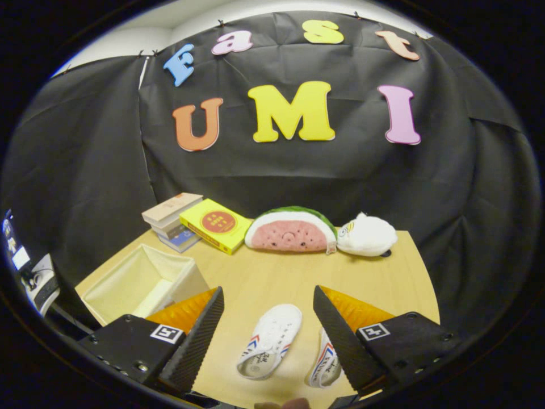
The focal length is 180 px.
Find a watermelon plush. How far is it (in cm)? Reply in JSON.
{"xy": [291, 229], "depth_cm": 55.7}
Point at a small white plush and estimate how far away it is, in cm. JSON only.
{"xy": [367, 234], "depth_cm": 47.1}
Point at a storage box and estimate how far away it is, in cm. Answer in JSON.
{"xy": [155, 279], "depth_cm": 42.7}
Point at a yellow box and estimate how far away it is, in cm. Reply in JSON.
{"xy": [220, 226], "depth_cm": 64.2}
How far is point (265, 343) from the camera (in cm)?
24.4
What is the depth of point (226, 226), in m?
0.65
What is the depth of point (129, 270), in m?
0.34
